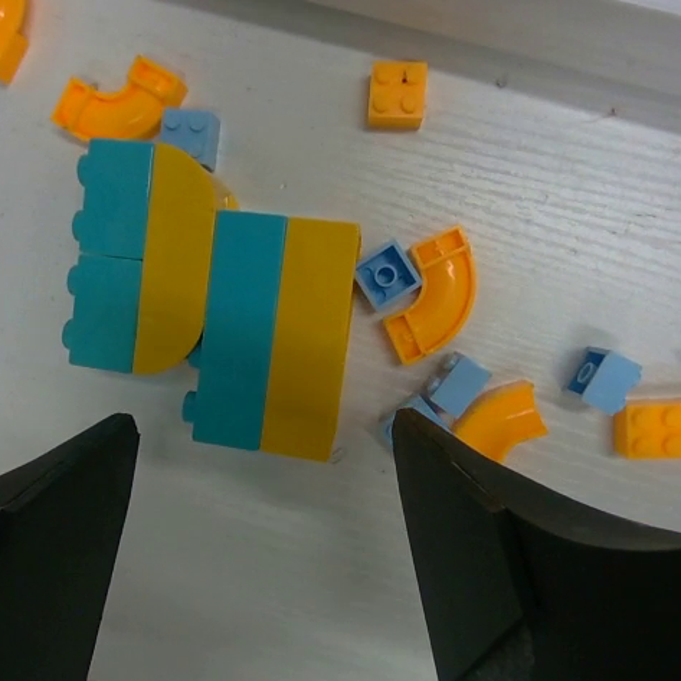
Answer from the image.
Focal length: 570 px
Working leftmost-first in the camera view, which should be grasped before the other, the teal lego at x=225, y=409 or the yellow face brick at x=398, y=82?
=> the teal lego
If the gripper were lined up over the teal lego at x=225, y=409 but meant to reach the yellow face brick at x=398, y=82, which way should it shift in the image, left or right?
=> right
